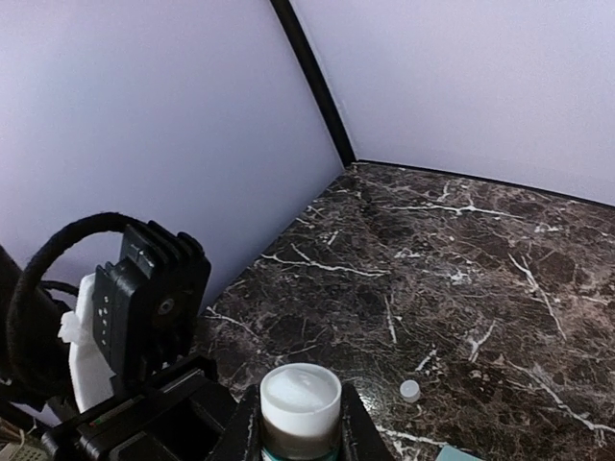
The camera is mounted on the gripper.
depth from camera for the surface at 129,208
Reply in plain English.

Looks like 54.1 centimeters.

The surface at 56,307 is how far from the camera? Reply in plain English.

I'd estimate 15.3 centimeters.

how far away is the surface at 343,241 from the camera in this shot
Reply in plain English.

The surface at 343,241 sits about 63.0 centimeters away.

Please report the distance between the lens and the surface at 479,214. Reply in plain English.

Estimated at 53.1 centimeters.

Can you estimate how far the surface at 343,241 is from the surface at 319,307? Reply in plain English.

Looks like 15.2 centimeters.

What's the z-distance of the surface at 395,263 from the camera? Reply in plain English.

Roughly 53.7 centimeters from the viewpoint.

How much distance separates the camera from the surface at 104,315? Reply in plain English.

Approximately 9.3 centimeters.

Camera distance of the surface at 319,307? Reply in plain English.

It's about 53.4 centimeters away.

